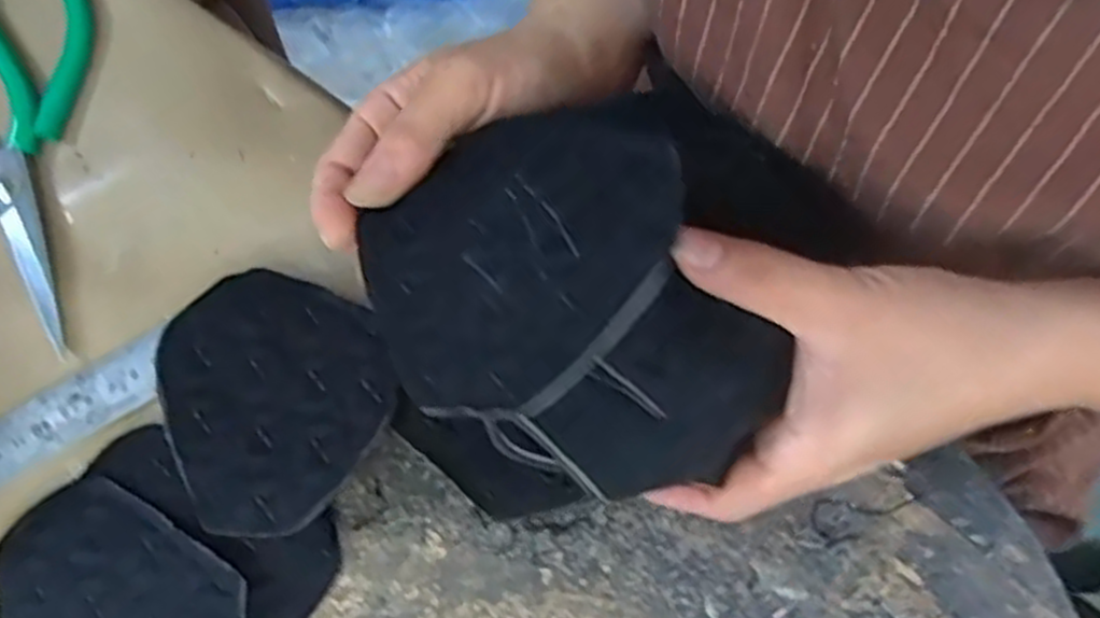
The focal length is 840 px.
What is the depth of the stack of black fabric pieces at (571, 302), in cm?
24.8
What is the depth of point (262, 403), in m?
0.321
